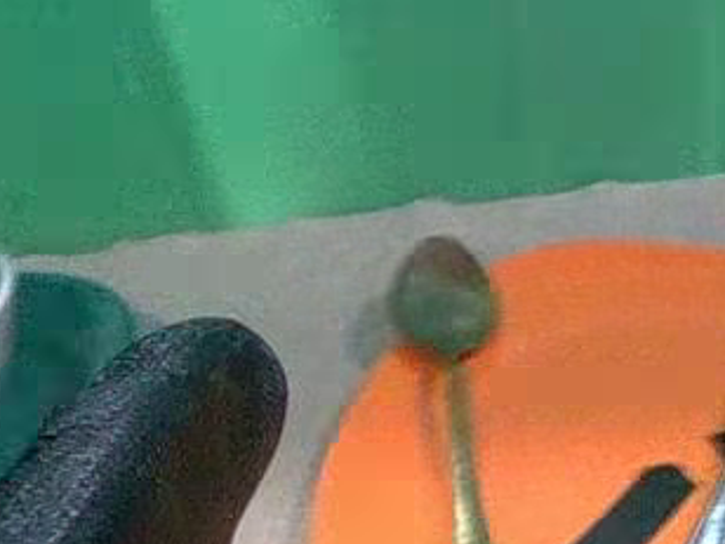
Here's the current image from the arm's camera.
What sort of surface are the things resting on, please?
A pale greyish surface, like a tabletop.
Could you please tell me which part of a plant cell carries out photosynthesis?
Photosynthesis takes place in the chloroplasts.
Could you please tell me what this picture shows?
It is a blurry close-up of a metal spoon resting partly on a round orange object, with a dark gripper finger at the lower left and green behind.
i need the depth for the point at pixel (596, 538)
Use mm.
259
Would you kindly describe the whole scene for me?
A spoon lies with its bowl near the edge of a round, bright orange object on a greyish surface, and part of a dark item is visible at the lower right. A textured black finger reaches in from the lower left, in front of something dark teal. The background across the top is plain green.
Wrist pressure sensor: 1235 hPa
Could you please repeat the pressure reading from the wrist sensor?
1235 hPa
